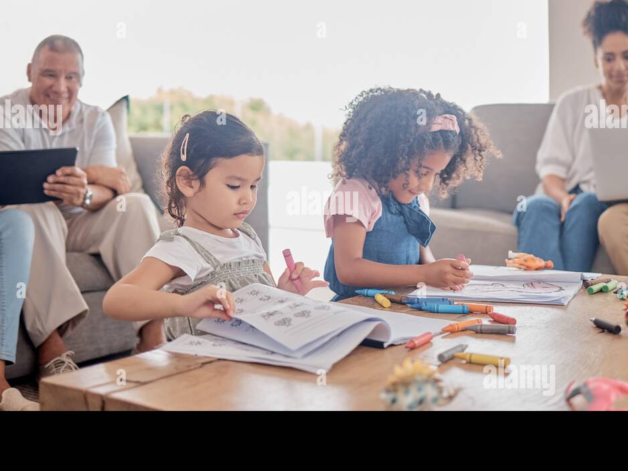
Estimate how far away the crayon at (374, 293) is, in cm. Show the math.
Endpoints: (354, 291), (394, 293)
Real span ≈ 7.4 cm
Apparent span = √((394 - 354)² + (293 - 291)²) = 40 px
Focal length ≈ 730 px
Distance from the camera = focal length × real span / apparent span = 730 × 7.4 / 40 = 135.1 cm
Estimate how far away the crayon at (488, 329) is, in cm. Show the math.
Endpoints: (466, 327), (516, 330)
Real span ≈ 7.2 cm
Apparent span = √((516 - 466)² + (330 - 327)²) = 50 px
Distance from the camera = focal length × real span / apparent span = 730 × 7.2 / 50 = 105.1 cm
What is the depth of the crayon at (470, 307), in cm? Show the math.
Endpoints: (452, 304), (493, 306)
Real span ≈ 6.7 cm
Apparent span = √((493 - 452)² + (306 - 304)²) = 41 px
Distance from the camera = focal length × real span / apparent span = 730 × 6.7 / 41 = 119.3 cm
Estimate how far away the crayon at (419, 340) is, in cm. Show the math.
Endpoints: (405, 347), (433, 335)
Real span ≈ 4.1 cm
Apparent span = √((433 - 405)² + (347 - 335)²) = 30 px
Distance from the camera = focal length × real span / apparent span = 730 × 4.1 / 30 = 99.8 cm
